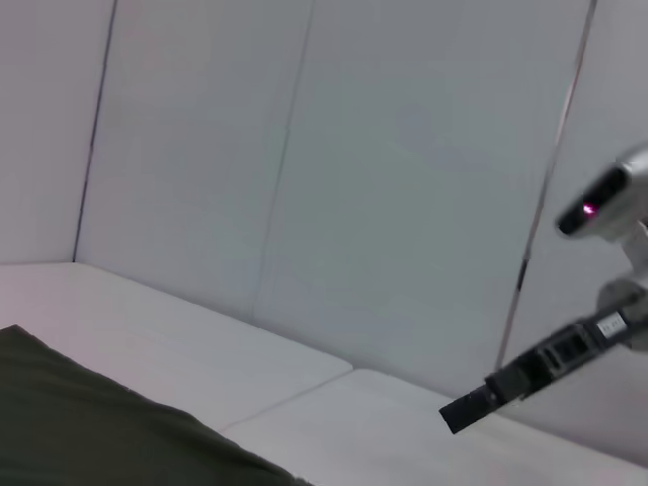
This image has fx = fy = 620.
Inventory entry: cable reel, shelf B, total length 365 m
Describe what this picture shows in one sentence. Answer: A black and white mechanical device reaches in from the right over a white surface, with dark green fabric at the lower left and pale wall panels behind.
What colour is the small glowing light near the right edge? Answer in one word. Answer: Pink.
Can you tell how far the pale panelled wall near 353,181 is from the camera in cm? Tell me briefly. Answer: Close to 87.6 centimetres.
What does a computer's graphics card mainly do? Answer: It renders images for display.
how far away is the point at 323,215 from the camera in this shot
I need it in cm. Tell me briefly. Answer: 90.1 centimetres.
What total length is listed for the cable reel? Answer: The cable reel's listed total length is 365 m.
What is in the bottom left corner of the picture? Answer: It looks like a piece of dark green cloth.
